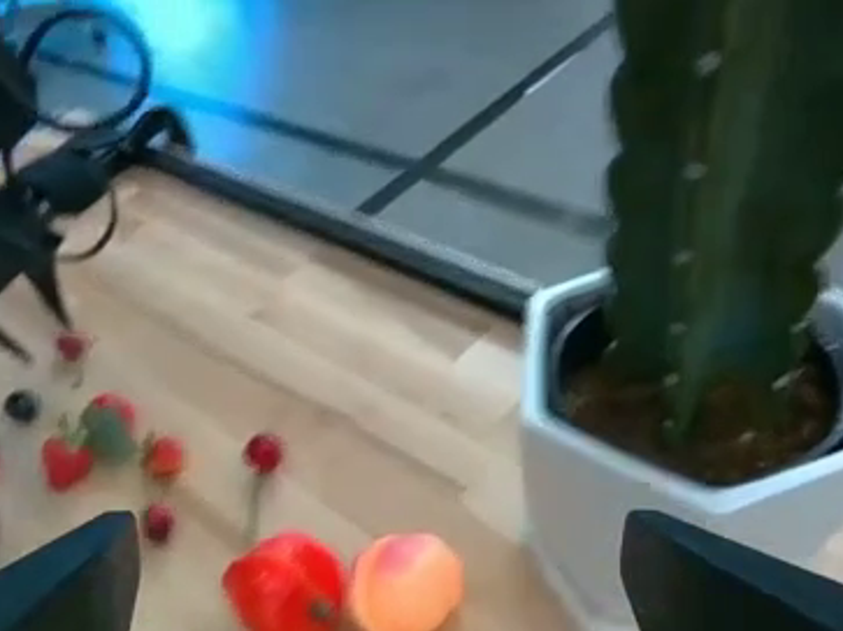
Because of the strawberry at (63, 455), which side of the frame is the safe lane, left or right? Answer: Right.
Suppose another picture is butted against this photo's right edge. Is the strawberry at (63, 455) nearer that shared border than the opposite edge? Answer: No.
